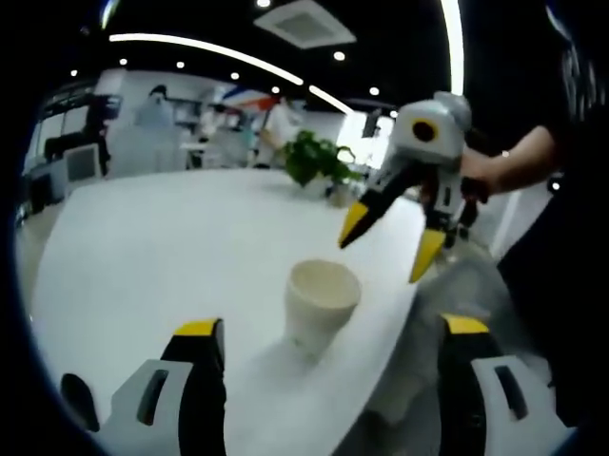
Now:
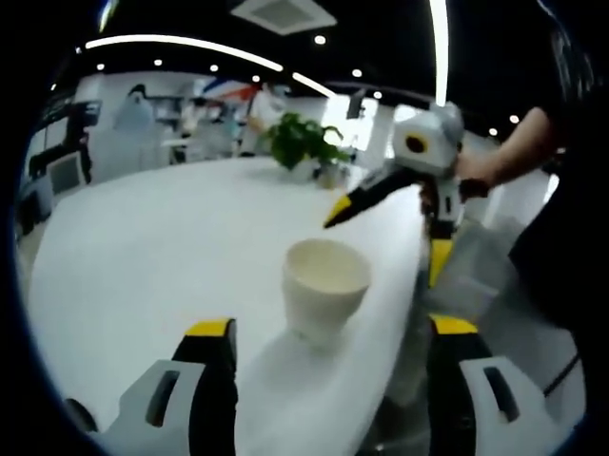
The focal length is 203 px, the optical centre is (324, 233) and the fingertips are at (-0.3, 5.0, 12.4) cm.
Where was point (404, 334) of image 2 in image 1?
[395, 346]
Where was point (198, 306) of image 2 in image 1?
[202, 308]
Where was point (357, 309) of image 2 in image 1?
[347, 322]
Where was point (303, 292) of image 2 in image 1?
[301, 304]
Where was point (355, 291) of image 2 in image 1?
[345, 306]
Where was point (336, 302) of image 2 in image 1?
[328, 315]
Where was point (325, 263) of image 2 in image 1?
[323, 280]
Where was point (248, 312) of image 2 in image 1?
[250, 317]
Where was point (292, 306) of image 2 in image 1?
[291, 315]
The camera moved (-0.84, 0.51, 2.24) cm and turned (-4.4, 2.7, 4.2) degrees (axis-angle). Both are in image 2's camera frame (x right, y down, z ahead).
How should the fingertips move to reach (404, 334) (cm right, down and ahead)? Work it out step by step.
Same point in image 1: (395, 346)
Lens distortion: too large to triangulate
Depth ~ 23.6 cm
Right of the camera ~ 10.9 cm
Down from the camera ~ 13.8 cm
Offset = (right, down, depth) - fingertips = (10.9, 13.8, 23.6) - (-0.3, 5.0, 12.4) = (11.2, 8.8, 11.2) cm
Is that point where the fingertips would close? no
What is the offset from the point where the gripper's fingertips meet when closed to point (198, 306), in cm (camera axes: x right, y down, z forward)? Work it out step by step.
Same point in image 1: (202, 308)
Lens distortion: too large to triangulate
Depth ~ 20.7 cm
Right of the camera ~ -15.9 cm
Down from the camera ~ 9.2 cm
Offset = (right, down, depth) - fingertips = (-15.9, 9.2, 20.7) - (-0.3, 5.0, 12.4) = (-15.6, 4.2, 8.3) cm
Is that point where the fingertips would close? no
